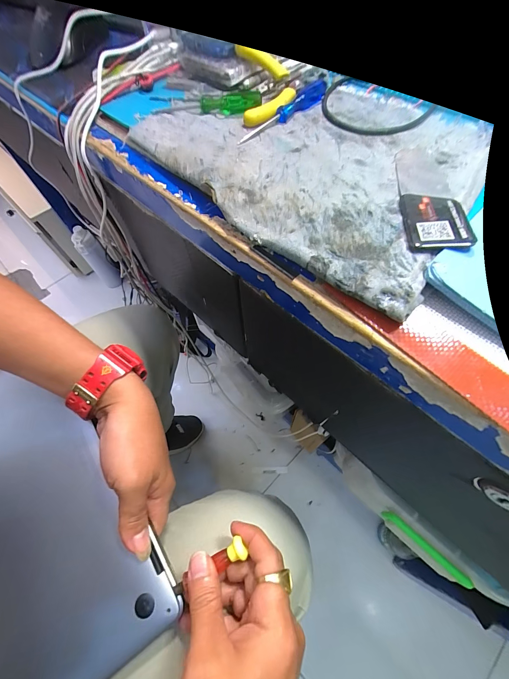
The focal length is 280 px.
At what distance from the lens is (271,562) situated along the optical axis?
7.98 inches

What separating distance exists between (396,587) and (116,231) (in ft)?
3.182

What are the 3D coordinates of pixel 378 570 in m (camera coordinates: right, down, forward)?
(0.312, 0.582, 0.707)

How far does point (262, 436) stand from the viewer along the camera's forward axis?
2.943 feet

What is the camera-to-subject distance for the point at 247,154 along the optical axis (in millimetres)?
233

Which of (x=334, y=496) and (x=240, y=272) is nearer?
(x=240, y=272)

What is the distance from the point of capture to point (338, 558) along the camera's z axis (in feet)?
2.423

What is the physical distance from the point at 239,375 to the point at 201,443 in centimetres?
37.9

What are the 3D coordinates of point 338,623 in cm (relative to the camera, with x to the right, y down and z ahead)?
(20.8, 70.1, 69.3)

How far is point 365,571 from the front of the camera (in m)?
0.713

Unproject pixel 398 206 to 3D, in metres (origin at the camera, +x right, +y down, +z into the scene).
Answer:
(0.099, -0.091, 0.193)

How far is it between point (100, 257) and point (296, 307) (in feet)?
3.930

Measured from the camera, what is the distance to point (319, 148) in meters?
0.237

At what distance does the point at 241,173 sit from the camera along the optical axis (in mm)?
218

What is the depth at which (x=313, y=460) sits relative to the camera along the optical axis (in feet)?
2.796

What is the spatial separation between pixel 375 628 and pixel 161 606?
75.8 cm

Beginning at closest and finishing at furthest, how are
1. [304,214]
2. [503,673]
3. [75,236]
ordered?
[304,214], [503,673], [75,236]

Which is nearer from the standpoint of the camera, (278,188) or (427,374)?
(427,374)

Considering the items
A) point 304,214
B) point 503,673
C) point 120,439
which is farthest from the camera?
point 503,673

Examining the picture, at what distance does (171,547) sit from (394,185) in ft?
1.193

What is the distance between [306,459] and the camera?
0.855 m

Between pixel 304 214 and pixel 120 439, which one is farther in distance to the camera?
pixel 120 439

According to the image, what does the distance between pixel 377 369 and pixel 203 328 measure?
79.0 cm
